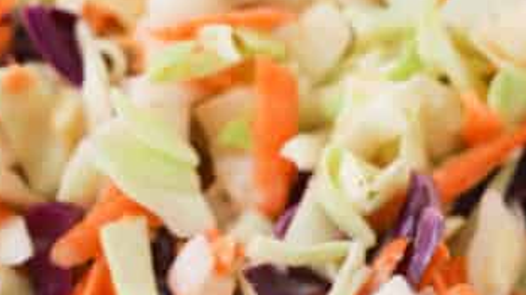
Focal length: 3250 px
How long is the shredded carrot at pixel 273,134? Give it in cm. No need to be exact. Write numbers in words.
three centimetres
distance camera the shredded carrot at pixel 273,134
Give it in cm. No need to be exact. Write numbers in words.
fifty-five centimetres
